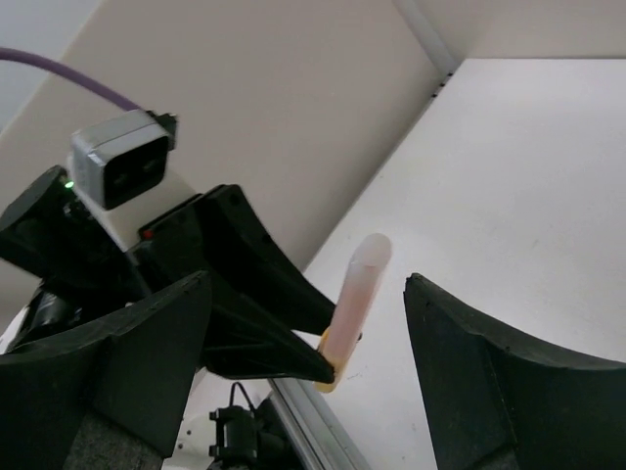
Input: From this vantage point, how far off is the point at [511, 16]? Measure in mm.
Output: About 640 millimeters.
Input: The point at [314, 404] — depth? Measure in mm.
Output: About 631 millimeters.
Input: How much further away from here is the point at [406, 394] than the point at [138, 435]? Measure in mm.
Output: About 443 millimeters.
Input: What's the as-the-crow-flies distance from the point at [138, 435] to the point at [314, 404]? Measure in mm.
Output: About 588 millimeters.
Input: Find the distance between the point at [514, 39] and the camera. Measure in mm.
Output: About 684 millimeters.
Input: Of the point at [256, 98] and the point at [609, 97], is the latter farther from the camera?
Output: No.
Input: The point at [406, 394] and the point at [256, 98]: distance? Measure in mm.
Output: About 551 millimeters.
